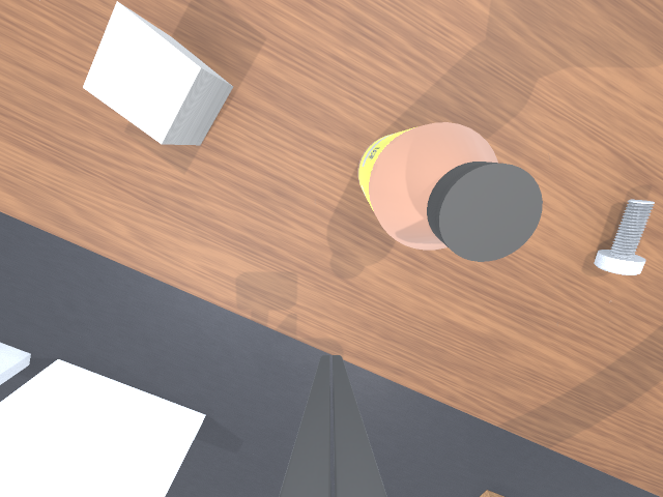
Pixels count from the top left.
- How big is the sideways gap from the hand to the cube, and which way, in metres?
- left 0.110 metres
- Horizontal alignment with the bottle requires moving which way, left or right?
- right
- Tell me whether the bolt is left or right of the end effector.
- right
- Which way is pixel <300, 261> from the fingertips, left or right, and how far, in metres?
- left 0.028 metres
- What's the lateral misalignment of pixel <447, 108> relative to the jaws, in metres?
- right 0.095 metres
- fingers to pixel <582, 106> how far
Answer in metres.
- 0.281 metres
- quick one: wrist camera frame, up or down for the fingers to point at the cube
- up
- In the gripper's camera frame: up or down to point at the bottle?
- up
